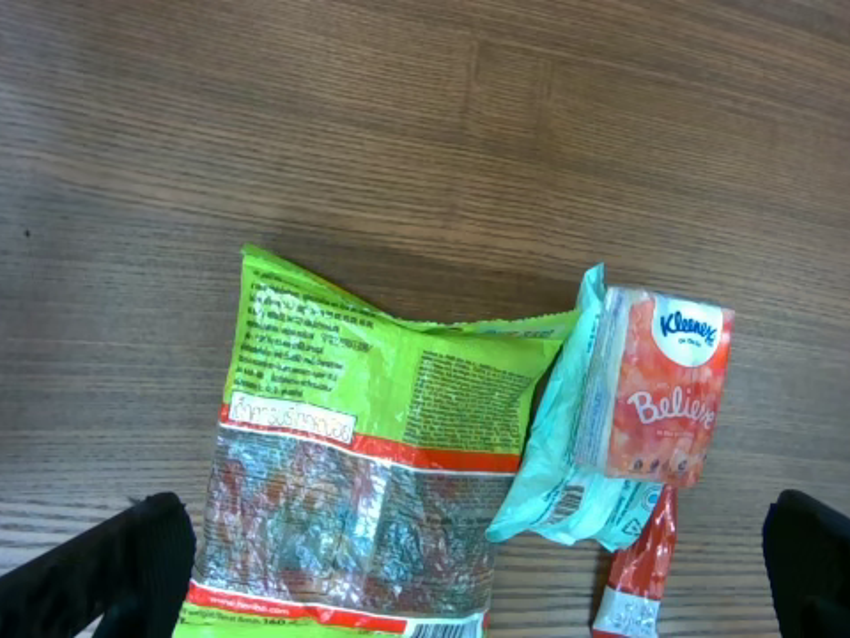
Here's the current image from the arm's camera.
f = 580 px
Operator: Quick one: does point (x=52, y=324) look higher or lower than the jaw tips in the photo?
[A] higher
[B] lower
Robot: [A]
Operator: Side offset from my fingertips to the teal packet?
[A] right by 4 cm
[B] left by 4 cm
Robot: [A]
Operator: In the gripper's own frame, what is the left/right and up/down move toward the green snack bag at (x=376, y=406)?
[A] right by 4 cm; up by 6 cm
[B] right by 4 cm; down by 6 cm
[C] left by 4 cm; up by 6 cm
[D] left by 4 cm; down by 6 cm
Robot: [D]
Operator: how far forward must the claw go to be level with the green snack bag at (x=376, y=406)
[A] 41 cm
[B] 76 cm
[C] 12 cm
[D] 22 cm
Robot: [C]
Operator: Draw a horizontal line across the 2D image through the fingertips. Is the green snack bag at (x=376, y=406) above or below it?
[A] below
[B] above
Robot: [B]
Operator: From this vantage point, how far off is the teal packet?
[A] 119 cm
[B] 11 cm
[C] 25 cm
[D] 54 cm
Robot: [C]
